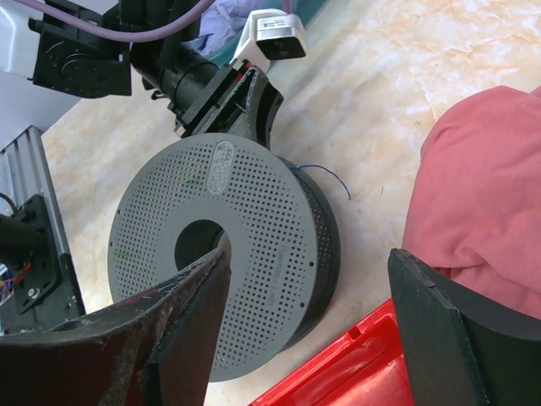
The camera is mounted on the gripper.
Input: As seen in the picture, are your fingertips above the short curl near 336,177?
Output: No.
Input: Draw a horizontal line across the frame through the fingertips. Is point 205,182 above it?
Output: Yes.
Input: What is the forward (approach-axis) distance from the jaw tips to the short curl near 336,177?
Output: 195 mm ahead.
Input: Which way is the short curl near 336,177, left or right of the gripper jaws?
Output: Right, that's it.
